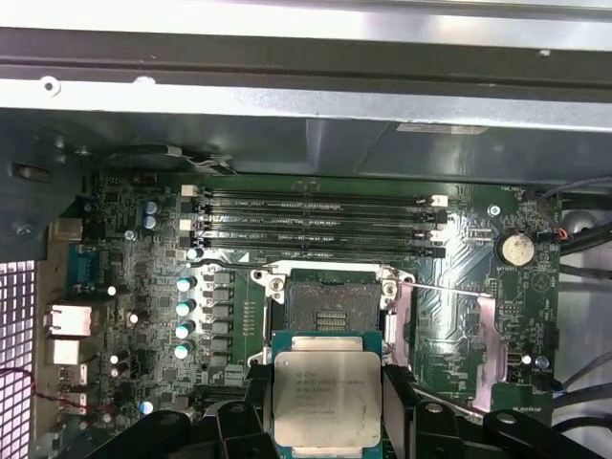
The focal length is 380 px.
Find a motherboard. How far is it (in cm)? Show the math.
Position in the image: (201, 265)
Edges: (97, 304), (556, 314)
Apparent size = sqrt((556 - 97)**2 + (314 - 304)**2) = 459 px
Actual size ~ 28.4 cm
Depth = focal length * actual size / apparent size = 380 * 28.4 / 459 = 23.5 cm
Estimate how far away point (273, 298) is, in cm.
23.7
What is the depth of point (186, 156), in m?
0.203
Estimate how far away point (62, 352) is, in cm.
21.2
